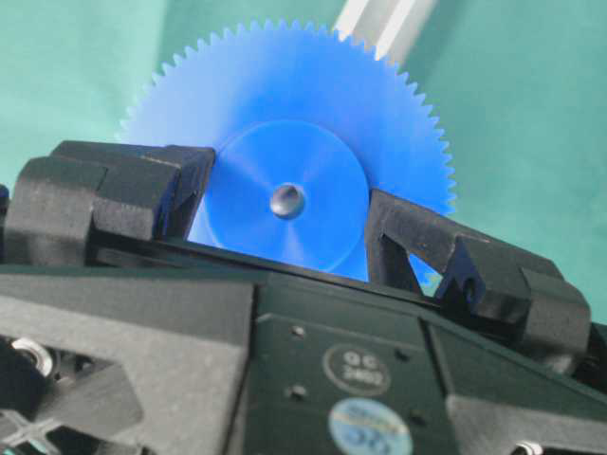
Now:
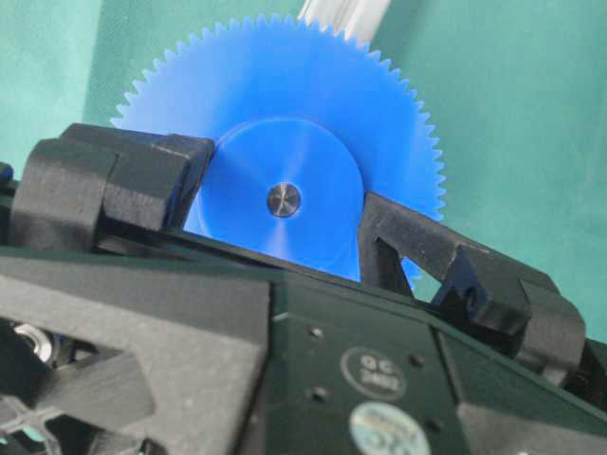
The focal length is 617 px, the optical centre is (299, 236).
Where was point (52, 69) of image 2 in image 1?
[116, 86]
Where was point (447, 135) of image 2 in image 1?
[473, 160]
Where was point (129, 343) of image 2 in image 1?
moved
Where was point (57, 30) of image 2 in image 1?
[122, 50]
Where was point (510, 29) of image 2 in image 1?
[540, 67]
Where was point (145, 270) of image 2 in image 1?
moved
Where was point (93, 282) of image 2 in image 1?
moved
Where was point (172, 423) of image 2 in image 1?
moved
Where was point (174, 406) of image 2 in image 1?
moved
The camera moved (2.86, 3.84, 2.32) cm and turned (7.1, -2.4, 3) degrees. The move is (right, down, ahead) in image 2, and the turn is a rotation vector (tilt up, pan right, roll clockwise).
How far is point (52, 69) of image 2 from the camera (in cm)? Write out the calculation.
Match in image 1: (116, 86)
Lens distortion: small
Without the rotation = (116, 86) rotated by (-7.1, 2.4, -3) degrees = (142, 175)
Shift in y = 175 - 69 = 106 px
Pixels from centre = 175 - 236 = -61 px
Depth = (focal length × move down - pixels from centre × move ahead) / shift = (617 × 3.84 - (-61) × 2.32) / 106 = (2369.28 - (-141.52)) / 106 = 2510.8 / 106 = 23.7 cm
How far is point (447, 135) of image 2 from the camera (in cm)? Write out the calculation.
Match in image 1: (473, 160)
Lens distortion: small
Without the rotation = (473, 160) rotated by (-7.1, 2.4, -3) degrees = (497, 227)
Shift in y = 227 - 135 = 92 px
Pixels from centre = 227 - 236 = -9 px
Depth = (focal length × move down - pixels from centre × move ahead) / shift = (617 × 3.84 - (-9) × 2.32) / 92 = (2369.28 - (-20.88)) / 92 = 2390.16 / 92 = 26.0 cm
